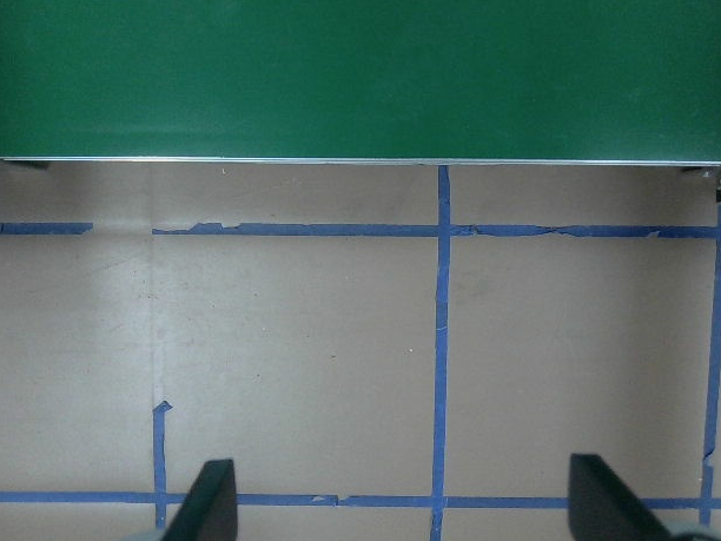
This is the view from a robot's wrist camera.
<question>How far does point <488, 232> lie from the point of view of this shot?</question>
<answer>Point <488, 232> sits about 46.6 centimeters away.</answer>
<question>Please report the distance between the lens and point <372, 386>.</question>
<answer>Maybe 47.6 centimeters.</answer>
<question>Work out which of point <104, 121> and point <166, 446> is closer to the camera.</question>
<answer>Point <104, 121>, I think.</answer>
